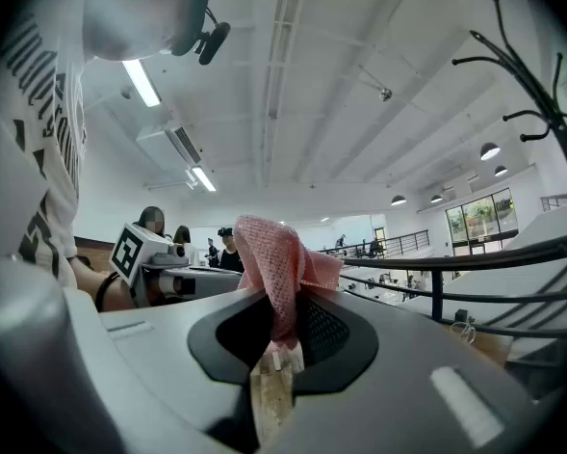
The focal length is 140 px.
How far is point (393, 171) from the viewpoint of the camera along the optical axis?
14.101 ft

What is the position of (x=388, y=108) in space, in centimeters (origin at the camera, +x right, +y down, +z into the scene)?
(227.5, -254.5, 212.9)

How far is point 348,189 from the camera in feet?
17.001

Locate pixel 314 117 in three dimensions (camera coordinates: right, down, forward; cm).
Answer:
(62.1, -225.0, 248.1)

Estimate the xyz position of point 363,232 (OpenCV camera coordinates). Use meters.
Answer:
(3.344, 0.277, 5.625)

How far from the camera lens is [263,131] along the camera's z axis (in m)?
2.567

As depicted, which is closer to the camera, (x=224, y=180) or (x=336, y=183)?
(x=224, y=180)

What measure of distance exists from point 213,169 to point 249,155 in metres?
1.157

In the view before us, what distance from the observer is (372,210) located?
523.7cm

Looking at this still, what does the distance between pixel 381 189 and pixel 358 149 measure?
2.707 meters

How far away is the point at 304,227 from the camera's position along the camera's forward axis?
5383 mm

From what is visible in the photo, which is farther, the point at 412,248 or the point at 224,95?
the point at 412,248

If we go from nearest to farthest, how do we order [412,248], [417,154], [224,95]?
1. [224,95]
2. [417,154]
3. [412,248]

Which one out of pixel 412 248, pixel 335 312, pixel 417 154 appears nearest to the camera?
pixel 335 312

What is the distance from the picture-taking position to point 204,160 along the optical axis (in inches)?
126.63

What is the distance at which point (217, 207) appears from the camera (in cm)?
476.2

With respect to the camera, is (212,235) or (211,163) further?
(212,235)

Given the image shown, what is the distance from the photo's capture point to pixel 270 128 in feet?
8.231

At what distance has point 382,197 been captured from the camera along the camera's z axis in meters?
5.275

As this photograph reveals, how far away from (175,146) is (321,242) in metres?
5.220

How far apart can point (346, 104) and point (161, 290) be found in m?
3.403

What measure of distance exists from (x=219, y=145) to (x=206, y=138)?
13.68 inches

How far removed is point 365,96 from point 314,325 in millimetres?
3511
